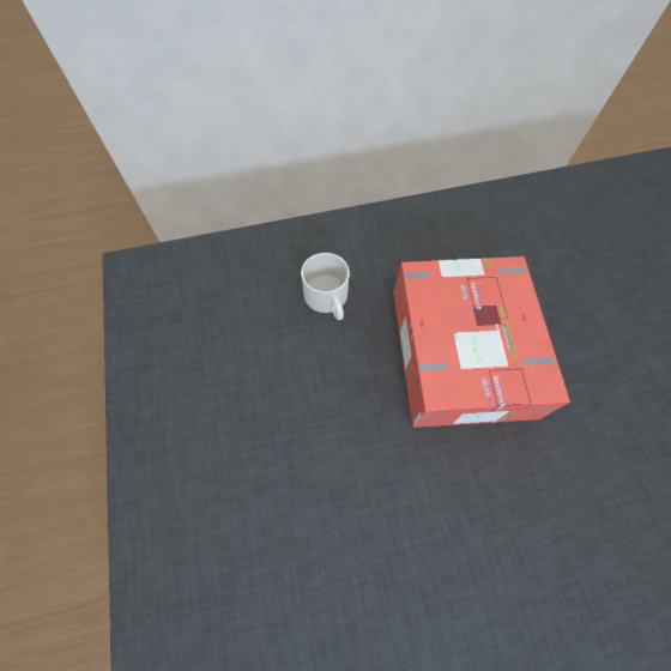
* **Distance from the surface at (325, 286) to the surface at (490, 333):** 26.9 cm
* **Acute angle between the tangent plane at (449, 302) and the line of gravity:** 90 deg
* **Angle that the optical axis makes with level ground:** 64 deg
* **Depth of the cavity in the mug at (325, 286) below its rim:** 5.7 cm
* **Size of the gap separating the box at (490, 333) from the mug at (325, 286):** 7.5 cm
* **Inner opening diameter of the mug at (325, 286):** 6.8 cm
